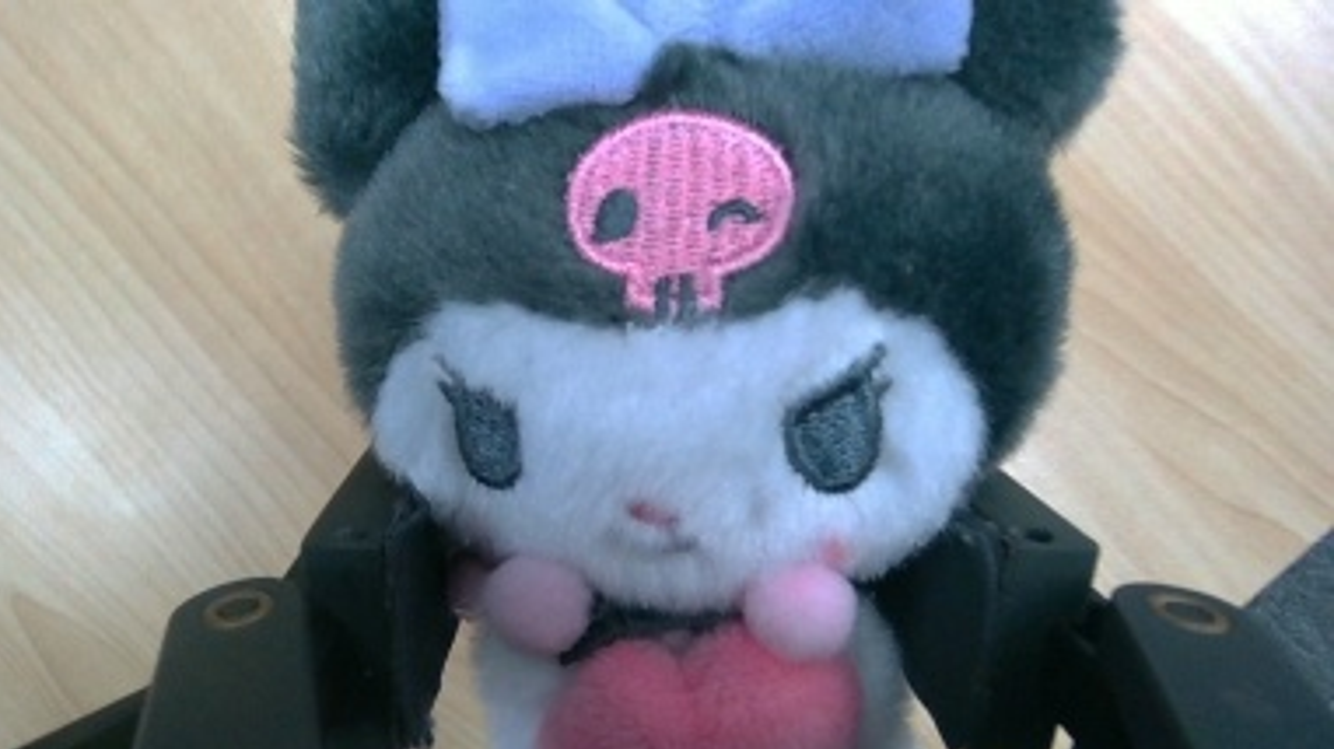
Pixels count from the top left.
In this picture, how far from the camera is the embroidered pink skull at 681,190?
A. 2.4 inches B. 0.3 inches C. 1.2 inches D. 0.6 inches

A

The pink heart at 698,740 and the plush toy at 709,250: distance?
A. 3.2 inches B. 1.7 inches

B

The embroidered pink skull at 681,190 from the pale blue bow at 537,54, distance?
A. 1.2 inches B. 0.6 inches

B

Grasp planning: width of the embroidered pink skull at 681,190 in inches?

0.6 inches.

